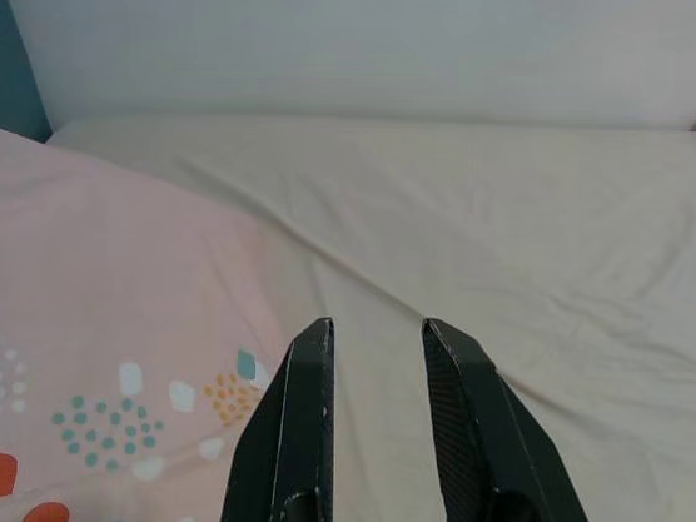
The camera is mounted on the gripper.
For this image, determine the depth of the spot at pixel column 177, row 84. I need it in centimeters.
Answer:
84.4 cm.
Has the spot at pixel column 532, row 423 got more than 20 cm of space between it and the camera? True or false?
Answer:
False.
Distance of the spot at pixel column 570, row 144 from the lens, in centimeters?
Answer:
92.8 cm.
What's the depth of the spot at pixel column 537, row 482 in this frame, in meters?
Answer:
0.068 m.
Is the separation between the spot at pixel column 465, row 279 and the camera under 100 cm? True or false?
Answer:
True.
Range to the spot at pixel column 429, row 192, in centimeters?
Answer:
77.5 cm.
